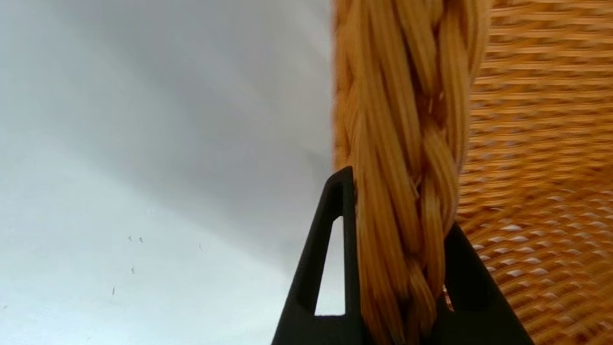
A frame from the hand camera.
(1) How far away does the spot at [200, 97] sit from the point where this was shot? Use a full sentence.
Solution: Relative to the camera, the spot at [200, 97] sits at a depth of 18.3cm.
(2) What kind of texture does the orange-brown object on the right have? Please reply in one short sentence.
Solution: It has a woven, wicker-like texture with a braided rim.
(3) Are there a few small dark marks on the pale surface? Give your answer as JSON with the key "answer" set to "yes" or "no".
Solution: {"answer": "yes"}
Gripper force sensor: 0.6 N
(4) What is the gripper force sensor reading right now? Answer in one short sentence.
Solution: The gripper force sensor reads 0.6 N.
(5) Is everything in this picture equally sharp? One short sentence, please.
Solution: No, some areas look soft and blurry, such as the far part of the orange-brown object.
(6) Tell me whether the spot at [220, 265] is closer to the camera than the spot at [118, 105]. Write 1 for yes and 0 for no.
Solution: 0
(7) Which of the two, the spot at [177, 272] or the bare desk located at [87, 174], is further from the camera? Use a full sentence.
Solution: Comparing the spot at [177, 272] with the bare desk located at [87, 174], the object at greater depth is the spot at [177, 272].
(8) When you look at this photo, can you tell me which of the two, the spot at [44, 318] or the spot at [224, 26], is positioned farther away from the camera that took it? Use a full sentence.
Solution: As for the spot at [44, 318] and the spot at [224, 26], the farther away is the spot at [44, 318].
